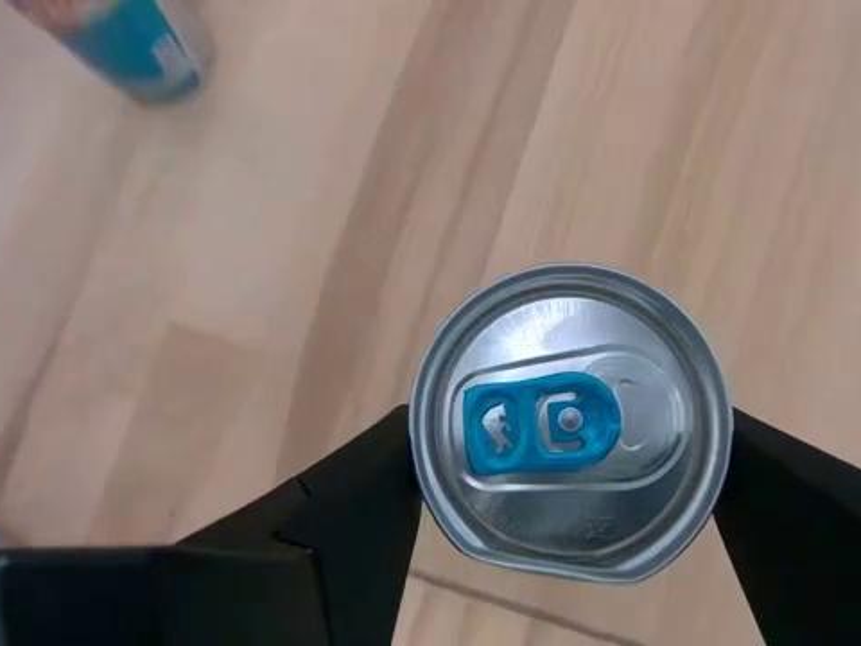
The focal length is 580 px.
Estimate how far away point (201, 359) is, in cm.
27.9
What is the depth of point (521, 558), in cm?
9.2
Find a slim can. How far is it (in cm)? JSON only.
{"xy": [569, 420], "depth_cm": 9.4}
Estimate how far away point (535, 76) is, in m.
0.295
